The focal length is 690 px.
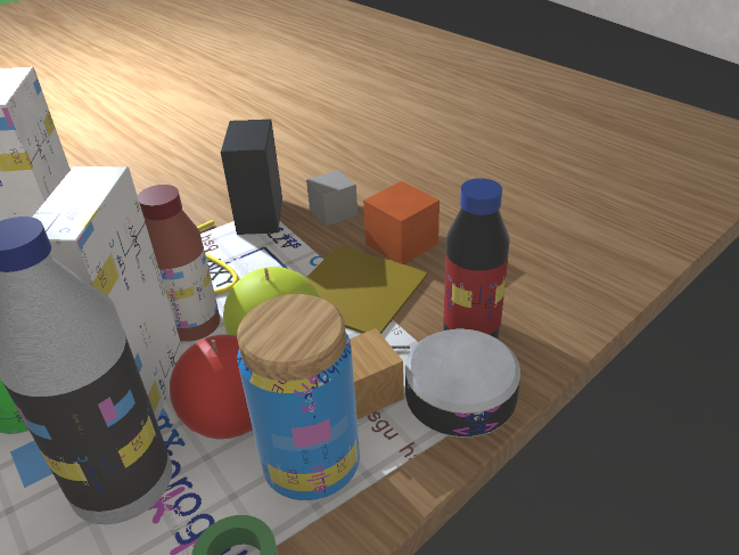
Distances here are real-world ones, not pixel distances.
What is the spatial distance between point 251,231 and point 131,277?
0.24 m

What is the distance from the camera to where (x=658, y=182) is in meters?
0.76

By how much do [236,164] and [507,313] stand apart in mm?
289

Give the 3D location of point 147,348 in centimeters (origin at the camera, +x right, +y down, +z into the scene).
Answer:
(-15.8, 5.1, 49.9)

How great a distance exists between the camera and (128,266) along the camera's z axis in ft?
1.53

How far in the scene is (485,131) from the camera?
87.3cm

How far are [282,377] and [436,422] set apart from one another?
0.15 meters

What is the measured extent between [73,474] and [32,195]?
0.23 m

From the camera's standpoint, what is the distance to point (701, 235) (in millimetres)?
679

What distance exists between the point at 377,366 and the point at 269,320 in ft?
0.39

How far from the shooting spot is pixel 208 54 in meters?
1.11

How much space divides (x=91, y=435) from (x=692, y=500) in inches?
43.63

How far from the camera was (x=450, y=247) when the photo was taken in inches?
20.38

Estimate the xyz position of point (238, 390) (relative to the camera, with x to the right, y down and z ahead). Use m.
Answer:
(-0.087, 0.075, 0.464)

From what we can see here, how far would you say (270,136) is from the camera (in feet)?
2.26

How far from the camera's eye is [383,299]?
61.4cm

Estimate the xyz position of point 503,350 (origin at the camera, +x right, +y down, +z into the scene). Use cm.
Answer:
(10.1, 5.5, 51.2)

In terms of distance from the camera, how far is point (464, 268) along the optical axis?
516 millimetres
